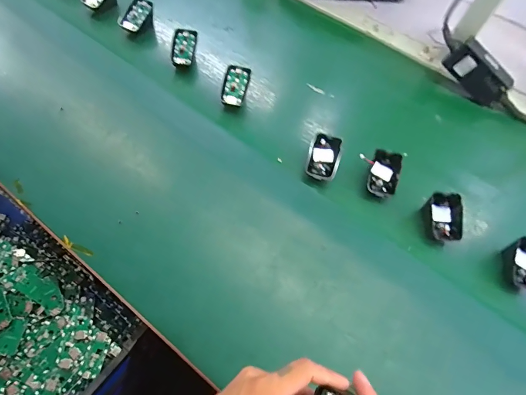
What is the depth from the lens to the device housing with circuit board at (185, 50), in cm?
58.8
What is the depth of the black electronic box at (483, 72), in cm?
57.6
